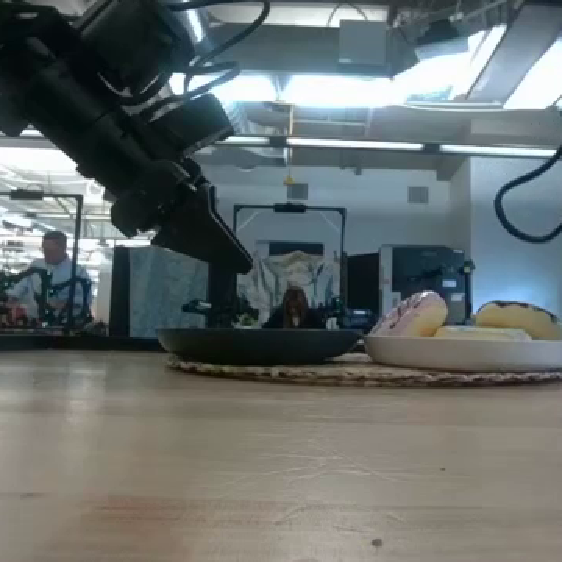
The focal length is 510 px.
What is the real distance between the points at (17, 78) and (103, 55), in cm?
7.8
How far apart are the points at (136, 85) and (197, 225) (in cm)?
11.8
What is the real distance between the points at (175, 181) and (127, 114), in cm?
9.5
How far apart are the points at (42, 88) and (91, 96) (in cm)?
3.1
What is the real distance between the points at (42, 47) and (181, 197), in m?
0.173
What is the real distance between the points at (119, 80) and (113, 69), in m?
0.015
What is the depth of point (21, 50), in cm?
37.3
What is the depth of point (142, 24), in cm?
37.5
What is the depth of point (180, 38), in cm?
39.6
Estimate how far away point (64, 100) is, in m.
0.366
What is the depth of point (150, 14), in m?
0.376
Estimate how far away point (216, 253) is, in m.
0.402
